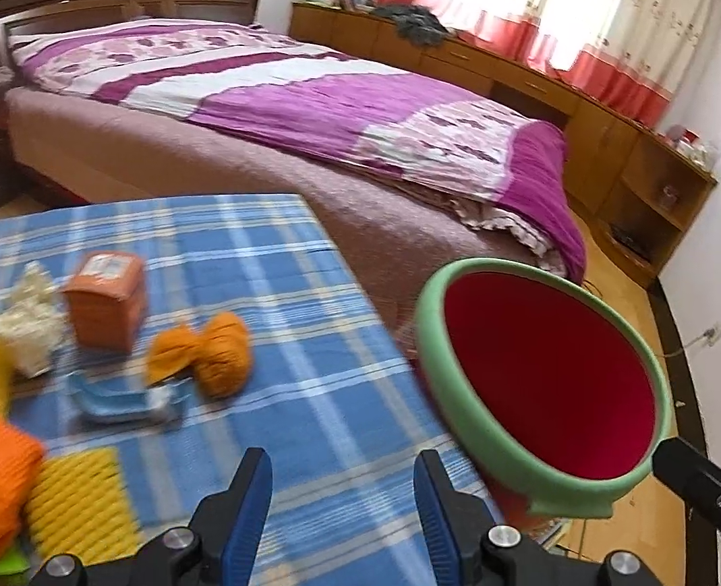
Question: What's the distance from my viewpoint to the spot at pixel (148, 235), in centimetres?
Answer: Approx. 33.9 centimetres

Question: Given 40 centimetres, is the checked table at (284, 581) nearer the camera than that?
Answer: Yes

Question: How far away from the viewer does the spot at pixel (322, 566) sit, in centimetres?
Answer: Approx. 17.0 centimetres

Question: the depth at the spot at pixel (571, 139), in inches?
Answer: Approx. 97.5 inches

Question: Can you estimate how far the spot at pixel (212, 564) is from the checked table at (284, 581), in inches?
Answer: Approx. 5.0 inches

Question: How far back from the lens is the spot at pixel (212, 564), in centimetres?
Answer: Approx. 6.4 centimetres

